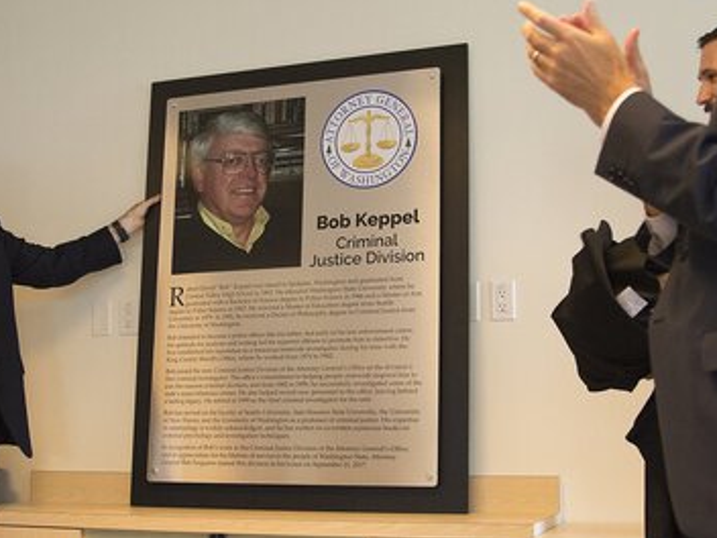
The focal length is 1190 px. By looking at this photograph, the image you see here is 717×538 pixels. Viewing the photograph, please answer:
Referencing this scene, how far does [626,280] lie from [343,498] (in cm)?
151

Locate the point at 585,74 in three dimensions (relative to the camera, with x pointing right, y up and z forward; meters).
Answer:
(0.26, 0.22, 1.36)

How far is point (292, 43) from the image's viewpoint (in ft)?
12.9

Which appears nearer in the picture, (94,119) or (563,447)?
(563,447)

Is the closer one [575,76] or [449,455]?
[575,76]

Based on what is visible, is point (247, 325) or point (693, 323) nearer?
point (693, 323)

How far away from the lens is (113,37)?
4236 mm

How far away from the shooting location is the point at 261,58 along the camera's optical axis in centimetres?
399

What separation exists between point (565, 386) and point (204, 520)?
1097 millimetres

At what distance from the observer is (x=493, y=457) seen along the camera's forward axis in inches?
138

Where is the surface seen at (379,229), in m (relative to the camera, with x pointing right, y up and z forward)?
(0.07, 0.12, 3.68)

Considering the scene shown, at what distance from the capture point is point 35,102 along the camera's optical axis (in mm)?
4332

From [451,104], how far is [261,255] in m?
0.78

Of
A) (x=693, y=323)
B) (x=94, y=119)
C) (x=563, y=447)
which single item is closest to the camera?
(x=693, y=323)

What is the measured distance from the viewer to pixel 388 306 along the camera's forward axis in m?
3.64

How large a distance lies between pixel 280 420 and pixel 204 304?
47cm

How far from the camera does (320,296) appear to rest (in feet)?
12.3

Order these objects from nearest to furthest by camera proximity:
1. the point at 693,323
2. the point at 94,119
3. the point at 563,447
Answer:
the point at 693,323, the point at 563,447, the point at 94,119

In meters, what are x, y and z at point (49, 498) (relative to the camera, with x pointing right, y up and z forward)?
(-1.04, -0.77, 4.05)

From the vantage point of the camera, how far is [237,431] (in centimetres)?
379

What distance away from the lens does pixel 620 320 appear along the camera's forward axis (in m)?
2.36

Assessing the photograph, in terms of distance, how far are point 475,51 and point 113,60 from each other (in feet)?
4.44

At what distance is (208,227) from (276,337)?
45cm
